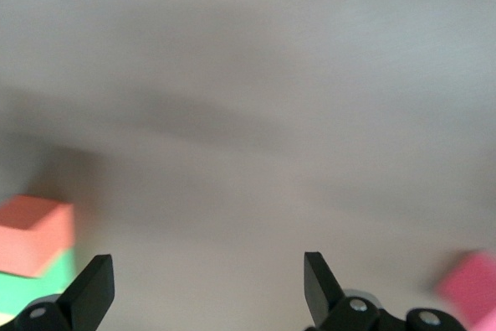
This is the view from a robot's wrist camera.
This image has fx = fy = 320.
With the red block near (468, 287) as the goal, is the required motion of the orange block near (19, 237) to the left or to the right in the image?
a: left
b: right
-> b
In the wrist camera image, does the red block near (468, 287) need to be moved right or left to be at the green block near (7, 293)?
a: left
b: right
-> a
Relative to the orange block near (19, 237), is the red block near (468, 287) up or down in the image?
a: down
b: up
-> a
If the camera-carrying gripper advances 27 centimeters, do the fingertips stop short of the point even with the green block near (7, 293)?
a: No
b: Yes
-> a
